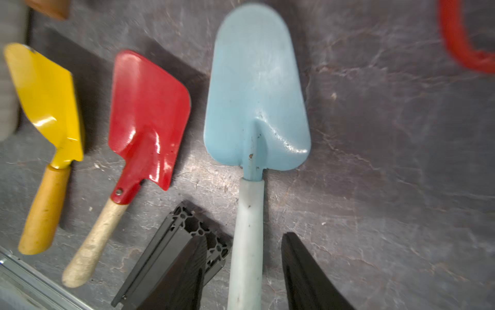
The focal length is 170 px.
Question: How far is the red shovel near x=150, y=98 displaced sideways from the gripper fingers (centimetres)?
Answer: left: 7.1

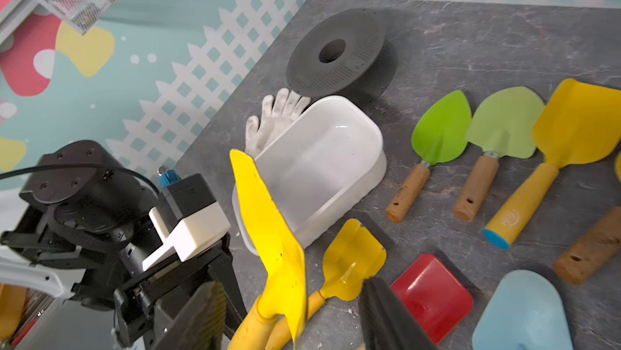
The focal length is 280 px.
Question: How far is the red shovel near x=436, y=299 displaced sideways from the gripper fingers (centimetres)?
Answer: right: 15.5

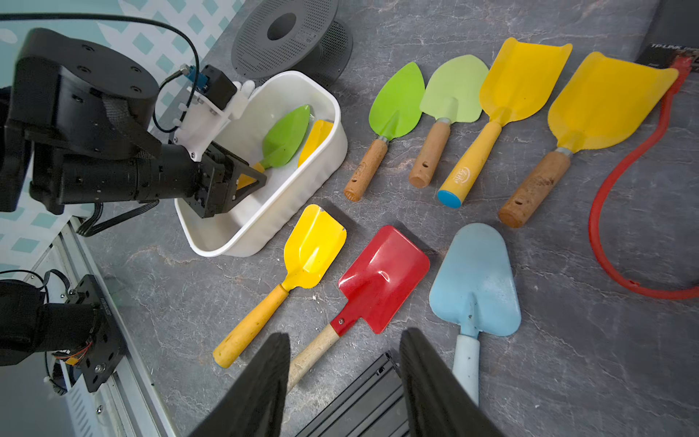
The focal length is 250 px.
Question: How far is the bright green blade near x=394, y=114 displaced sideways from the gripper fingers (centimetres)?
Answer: right: 6.5

